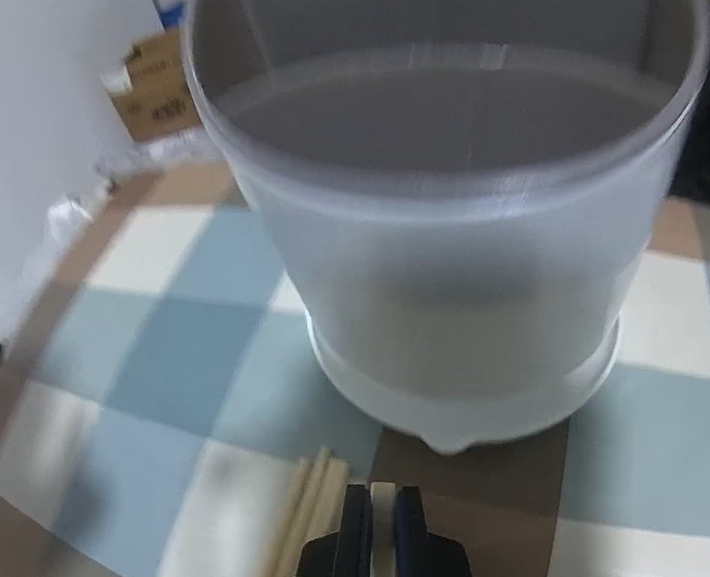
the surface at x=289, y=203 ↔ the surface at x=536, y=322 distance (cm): 6
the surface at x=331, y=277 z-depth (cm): 10
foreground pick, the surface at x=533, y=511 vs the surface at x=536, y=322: surface at x=536, y=322
